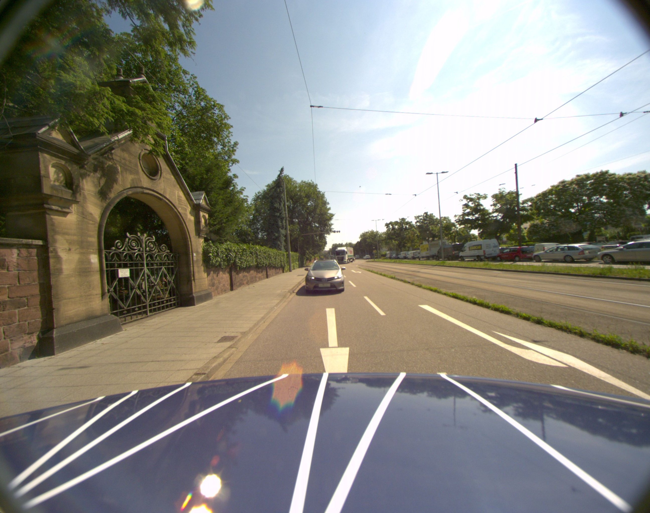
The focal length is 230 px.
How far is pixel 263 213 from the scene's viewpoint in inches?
1498

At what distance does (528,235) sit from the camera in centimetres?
4579

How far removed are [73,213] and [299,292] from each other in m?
8.15

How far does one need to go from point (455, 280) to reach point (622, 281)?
572 cm

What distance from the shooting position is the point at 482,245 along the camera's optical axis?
27.8 m

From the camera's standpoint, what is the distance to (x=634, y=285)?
8.21 m

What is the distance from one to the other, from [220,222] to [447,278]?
42.0ft

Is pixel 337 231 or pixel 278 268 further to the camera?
pixel 337 231

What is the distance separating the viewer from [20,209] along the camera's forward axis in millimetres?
3622

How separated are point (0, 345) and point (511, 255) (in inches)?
1252

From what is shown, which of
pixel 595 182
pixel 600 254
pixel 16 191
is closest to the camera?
pixel 16 191

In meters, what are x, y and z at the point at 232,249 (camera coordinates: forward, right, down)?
(11.18, -4.58, -0.49)

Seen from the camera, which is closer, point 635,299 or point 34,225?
point 34,225

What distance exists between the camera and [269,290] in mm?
11736

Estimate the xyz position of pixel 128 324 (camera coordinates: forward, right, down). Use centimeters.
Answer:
(600, -519, 171)

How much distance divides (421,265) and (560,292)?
19.6m

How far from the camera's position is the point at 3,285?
3354 mm

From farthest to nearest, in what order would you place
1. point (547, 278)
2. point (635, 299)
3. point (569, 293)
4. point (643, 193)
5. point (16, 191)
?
1. point (643, 193)
2. point (547, 278)
3. point (569, 293)
4. point (635, 299)
5. point (16, 191)

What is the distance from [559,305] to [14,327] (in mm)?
11659

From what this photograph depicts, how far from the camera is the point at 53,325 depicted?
394 centimetres

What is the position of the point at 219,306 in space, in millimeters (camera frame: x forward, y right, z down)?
(8271, -3859, 1729)

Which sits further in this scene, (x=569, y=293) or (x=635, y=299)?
(x=569, y=293)

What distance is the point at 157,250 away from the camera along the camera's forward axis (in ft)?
27.8
